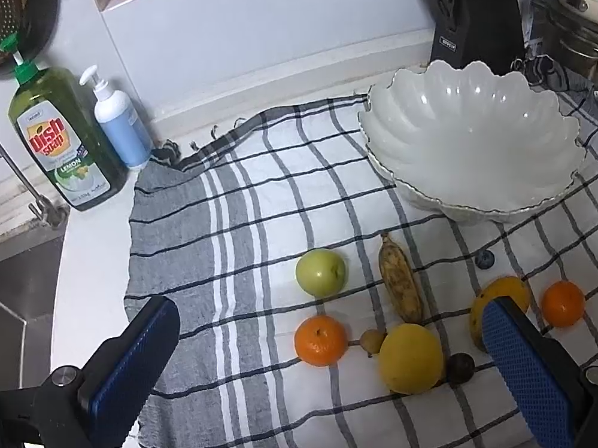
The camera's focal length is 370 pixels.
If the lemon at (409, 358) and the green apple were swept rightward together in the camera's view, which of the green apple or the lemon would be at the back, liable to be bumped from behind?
the green apple

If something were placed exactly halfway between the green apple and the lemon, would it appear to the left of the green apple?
no

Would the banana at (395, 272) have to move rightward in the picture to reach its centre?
no

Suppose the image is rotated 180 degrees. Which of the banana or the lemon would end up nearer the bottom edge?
the banana

